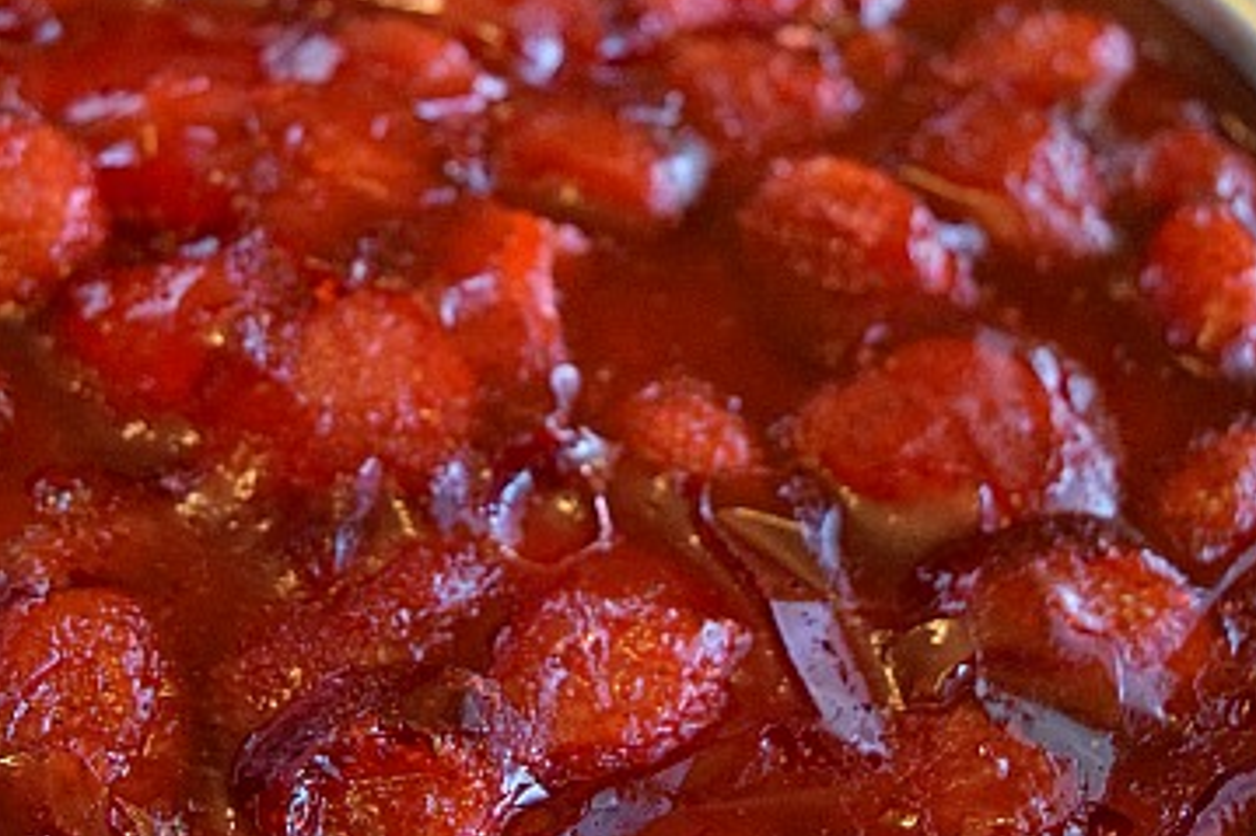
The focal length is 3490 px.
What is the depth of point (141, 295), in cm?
40.8
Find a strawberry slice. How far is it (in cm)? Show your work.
Position in the image: (963, 431)
Edge pixels: (795, 418), (1110, 449)
Size in the image = sqrt((1110 - 795)^2 + (449 - 418)^2) = 317 px
Physical size: about 3.7 cm
Depth = focal length * physical size / size in the image = 3490 * 3.7 / 317 = 40.7 cm
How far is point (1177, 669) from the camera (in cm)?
39.0
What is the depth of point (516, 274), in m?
0.42
